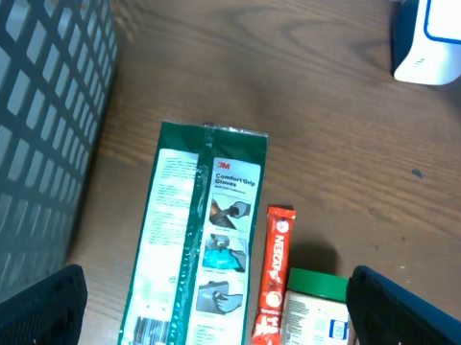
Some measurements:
If the arm carries something sideways from the green glove pack to the red packet near 281,216, which direction does it move across the picture, right or left? -> right
If the green glove pack and the red packet near 281,216 were accidentally swapped, on which side of the green glove pack would the red packet near 281,216 then be, right or left? -> left
If this photo were rotated 180 degrees, which would then sit nearer the top edge, the green glove pack or the red packet near 281,216? -> the green glove pack
